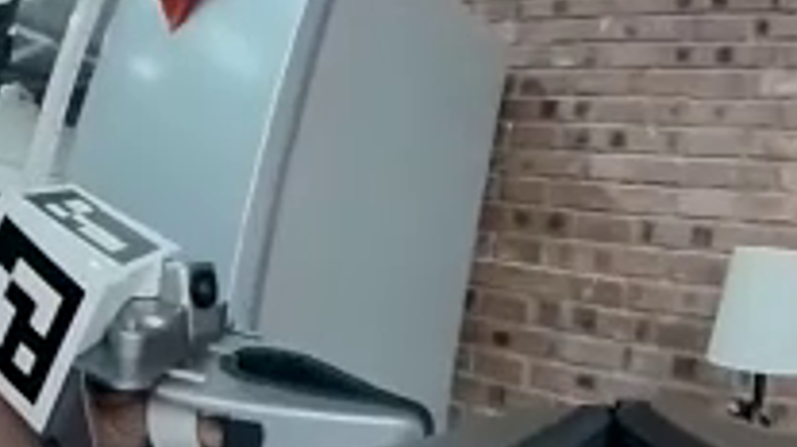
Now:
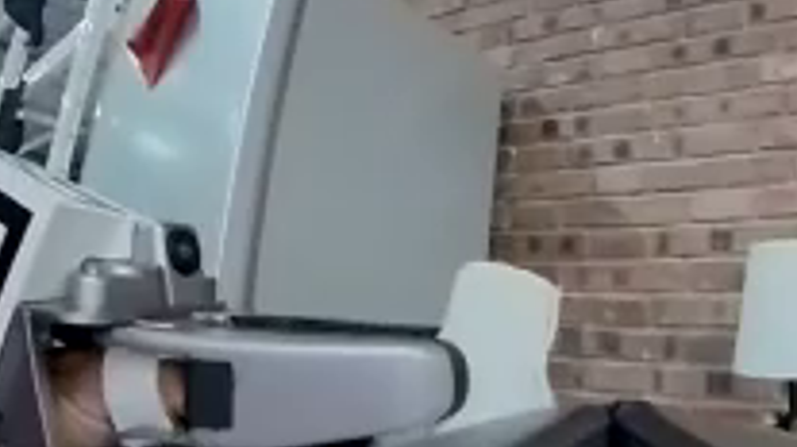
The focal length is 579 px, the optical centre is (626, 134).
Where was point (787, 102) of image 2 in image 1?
[779, 116]
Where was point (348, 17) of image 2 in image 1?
out of view
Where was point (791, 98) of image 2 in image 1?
[783, 113]
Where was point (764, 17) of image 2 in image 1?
[767, 33]
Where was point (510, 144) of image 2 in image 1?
[508, 119]
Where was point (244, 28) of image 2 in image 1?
out of view
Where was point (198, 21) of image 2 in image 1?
out of view
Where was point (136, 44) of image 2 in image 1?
out of view
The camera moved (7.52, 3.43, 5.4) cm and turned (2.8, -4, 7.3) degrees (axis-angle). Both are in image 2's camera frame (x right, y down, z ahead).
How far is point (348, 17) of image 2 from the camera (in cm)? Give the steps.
Same point in image 1: out of view, so can't triangulate
Depth by eye: about 78.2 cm
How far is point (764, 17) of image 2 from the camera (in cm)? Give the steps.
Same point in image 1: (767, 33)
Lens distortion: small
Corrected for the turn = (767, 33) rotated by (-2.8, 4, -7.3) degrees = (797, 40)
Parallax in x = 797 - 764 = 33 px
Pixels from centre = 797 - 626 = 171 px
Depth = (focal length * move right - pixels from centre * move ahead) / parallax = (579 * 7.52 - 171 * 5.4) / 33 = (4354.08 - 923.4) / 33 = 3430.68 / 33 = 104.0 cm
